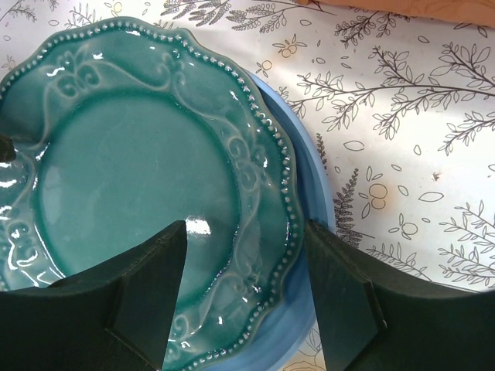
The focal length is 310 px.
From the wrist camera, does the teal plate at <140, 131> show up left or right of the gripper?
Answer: Left.
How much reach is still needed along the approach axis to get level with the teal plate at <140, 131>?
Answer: 58 millimetres.
